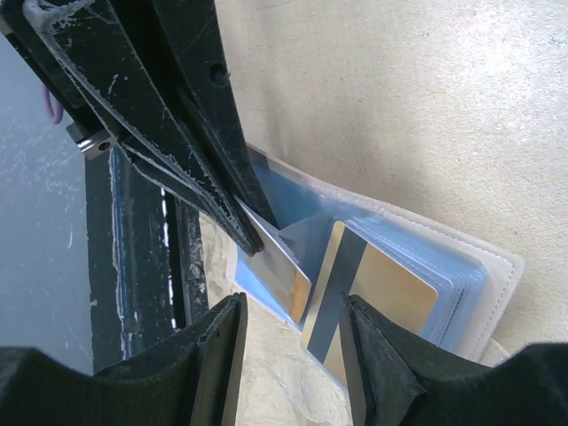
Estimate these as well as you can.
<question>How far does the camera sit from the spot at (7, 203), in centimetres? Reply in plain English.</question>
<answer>The camera is 48.8 cm from the spot at (7, 203).</answer>
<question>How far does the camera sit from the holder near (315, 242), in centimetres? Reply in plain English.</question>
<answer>The camera is 18.2 cm from the holder near (315, 242).</answer>
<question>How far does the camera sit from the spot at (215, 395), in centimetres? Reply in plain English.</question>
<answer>The camera is 9.6 cm from the spot at (215, 395).</answer>
